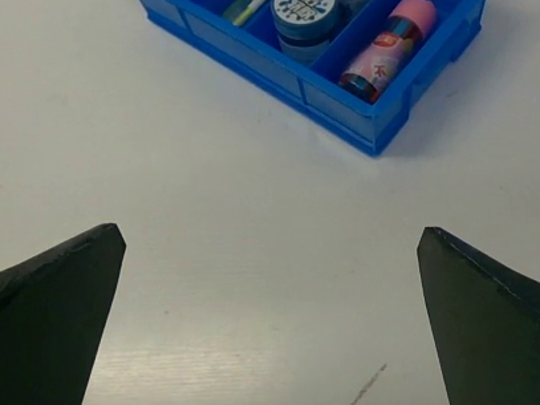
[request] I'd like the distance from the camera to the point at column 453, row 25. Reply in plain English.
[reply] The point at column 453, row 25 lies at roughly 428 millimetres from the camera.
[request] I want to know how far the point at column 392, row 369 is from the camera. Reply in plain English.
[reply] The depth of the point at column 392, row 369 is 416 millimetres.
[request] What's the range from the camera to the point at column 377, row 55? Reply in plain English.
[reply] Seen from the camera, the point at column 377, row 55 lies at a depth of 471 millimetres.
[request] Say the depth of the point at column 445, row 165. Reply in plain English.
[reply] Judging by eye, the point at column 445, row 165 is 472 millimetres from the camera.
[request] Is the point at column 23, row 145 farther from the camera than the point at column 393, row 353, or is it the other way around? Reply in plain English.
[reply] Comparing how far the point at column 23, row 145 and the point at column 393, row 353 are from the camera, the farther is the point at column 23, row 145.
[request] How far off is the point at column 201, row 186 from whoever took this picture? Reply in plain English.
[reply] The point at column 201, row 186 lies at roughly 513 millimetres from the camera.
